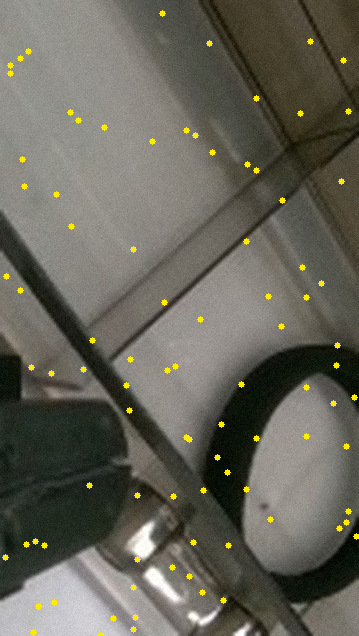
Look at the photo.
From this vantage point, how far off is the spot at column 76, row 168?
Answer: 0.126 metres
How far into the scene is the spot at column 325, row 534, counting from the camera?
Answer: 0.155 metres
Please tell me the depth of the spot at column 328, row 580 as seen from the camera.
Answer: 0.146 metres
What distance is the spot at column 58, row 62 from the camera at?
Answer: 0.125 metres
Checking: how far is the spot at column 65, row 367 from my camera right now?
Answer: 0.094 metres
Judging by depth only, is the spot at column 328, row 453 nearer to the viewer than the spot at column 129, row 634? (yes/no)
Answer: No
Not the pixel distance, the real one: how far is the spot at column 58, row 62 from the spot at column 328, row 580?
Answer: 0.104 metres
